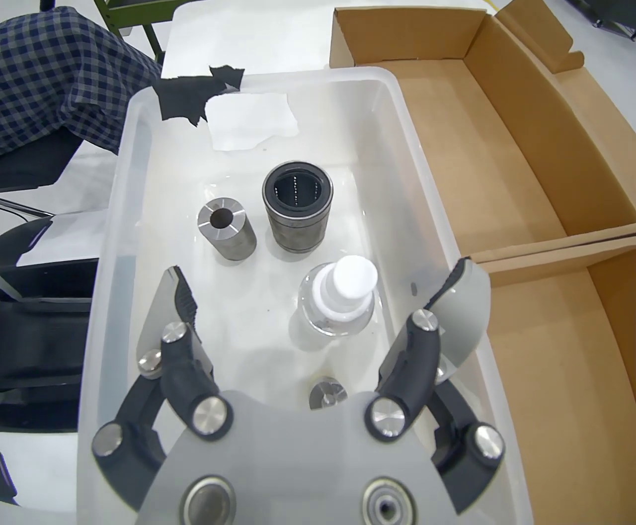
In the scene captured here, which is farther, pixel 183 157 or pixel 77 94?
pixel 77 94

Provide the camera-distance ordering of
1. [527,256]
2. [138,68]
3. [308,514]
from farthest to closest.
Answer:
[138,68] → [527,256] → [308,514]

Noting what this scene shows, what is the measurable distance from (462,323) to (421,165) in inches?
4.12

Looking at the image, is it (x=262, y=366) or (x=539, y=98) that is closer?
(x=262, y=366)

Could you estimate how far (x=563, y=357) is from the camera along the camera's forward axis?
195 millimetres

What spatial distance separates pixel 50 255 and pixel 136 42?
4.896ft

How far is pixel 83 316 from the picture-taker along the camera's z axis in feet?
1.58

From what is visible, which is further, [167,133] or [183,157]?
[183,157]

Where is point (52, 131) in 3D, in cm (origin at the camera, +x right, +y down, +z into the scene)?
(-49.6, -23.7, 42.0)

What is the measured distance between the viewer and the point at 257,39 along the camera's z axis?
34.6 cm

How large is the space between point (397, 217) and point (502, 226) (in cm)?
14.7

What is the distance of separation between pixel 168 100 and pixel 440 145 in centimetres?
28.1

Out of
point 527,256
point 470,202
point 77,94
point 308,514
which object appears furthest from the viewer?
point 77,94

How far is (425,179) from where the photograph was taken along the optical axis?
14.4cm

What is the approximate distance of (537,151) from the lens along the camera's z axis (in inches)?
9.97

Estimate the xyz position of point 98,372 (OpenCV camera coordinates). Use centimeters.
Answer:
(-9.7, 5.5, 10.4)

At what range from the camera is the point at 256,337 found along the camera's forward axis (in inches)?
8.03

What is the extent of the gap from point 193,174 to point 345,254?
179 mm

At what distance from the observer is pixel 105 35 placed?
0.36m

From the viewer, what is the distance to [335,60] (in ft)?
0.95

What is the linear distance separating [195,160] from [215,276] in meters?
0.12

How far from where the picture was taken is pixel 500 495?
0.10 meters

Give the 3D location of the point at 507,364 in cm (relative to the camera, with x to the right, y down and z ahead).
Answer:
(17.3, 9.7, 19.5)
